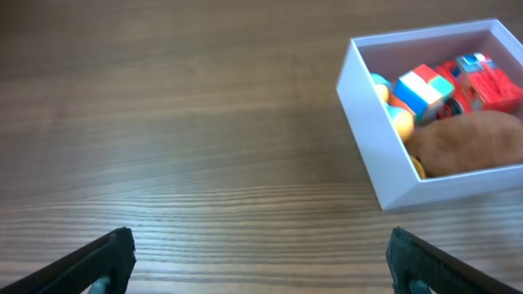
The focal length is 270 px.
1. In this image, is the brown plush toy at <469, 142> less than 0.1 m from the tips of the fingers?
nope
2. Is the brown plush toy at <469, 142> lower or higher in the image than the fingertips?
higher
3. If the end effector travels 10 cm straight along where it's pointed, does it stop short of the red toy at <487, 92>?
yep
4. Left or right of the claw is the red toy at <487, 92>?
right
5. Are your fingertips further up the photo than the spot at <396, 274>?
yep
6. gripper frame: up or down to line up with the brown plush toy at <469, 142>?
down
